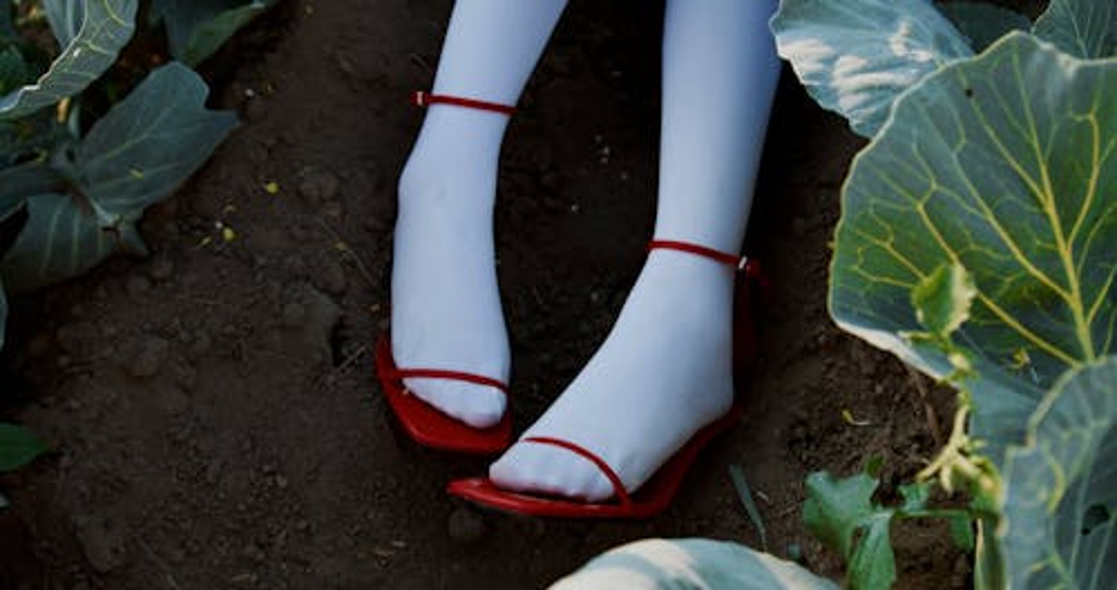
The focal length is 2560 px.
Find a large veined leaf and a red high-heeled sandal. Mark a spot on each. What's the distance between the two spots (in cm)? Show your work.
Large veined leaf: pixel (150, 144), depth ≈ 180.4 cm
Red high-heeled sandal: pixel (394, 378), depth ≈ 182.9 cm
Difference across the image ≈ 23.8 cm
Depth difference = 182.9 - 180.4 = 2.5 cm
Distance = sqrt(difference across the image^2 + depth difference^2) = sqrt(23.8^2 + 2.5^2) = 23.9 cm
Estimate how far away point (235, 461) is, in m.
1.805
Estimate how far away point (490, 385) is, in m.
1.809
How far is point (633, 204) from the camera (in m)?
1.954
